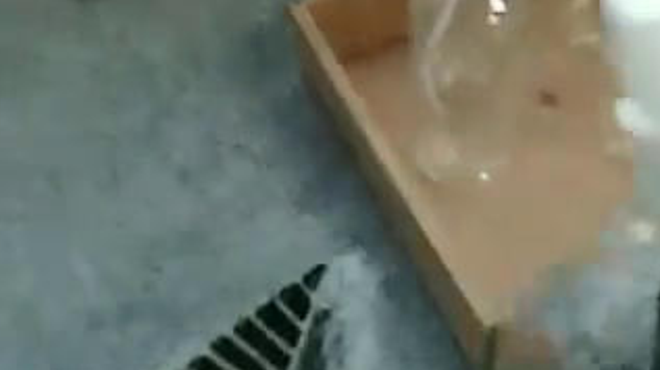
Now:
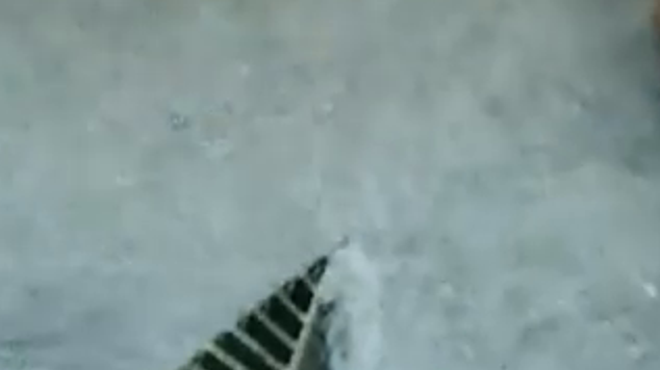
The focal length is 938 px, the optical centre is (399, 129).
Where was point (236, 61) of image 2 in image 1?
out of view
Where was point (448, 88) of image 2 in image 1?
[141, 168]
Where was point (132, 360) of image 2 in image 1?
out of view
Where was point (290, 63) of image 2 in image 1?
out of view
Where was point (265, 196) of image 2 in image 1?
out of view
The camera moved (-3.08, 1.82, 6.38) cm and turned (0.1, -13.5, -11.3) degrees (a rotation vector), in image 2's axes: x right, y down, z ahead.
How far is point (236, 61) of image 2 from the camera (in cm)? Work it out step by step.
Match in image 1: out of view, so can't triangulate
Depth by eye ~ 33.4 cm
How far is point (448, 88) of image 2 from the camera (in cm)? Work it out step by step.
Match in image 1: (141, 168)
Lens distortion: small
With the camera's turn undone = (141, 168) rotated by (-0.1, 13.5, 11.3) degrees = (364, 140)
Disparity in x = 364 - 448 = -84 px
Pixels from centre = 364 - 399 = -35 px
Depth = (focal length * move right - pixels from centre * move ahead) / disparity = (938 * (-3.08) - (-35) * 6.38) / (-84) = (-2889.04 - (-223.3)) / (-84) = -2665.74 / (-84) = 31.7 cm
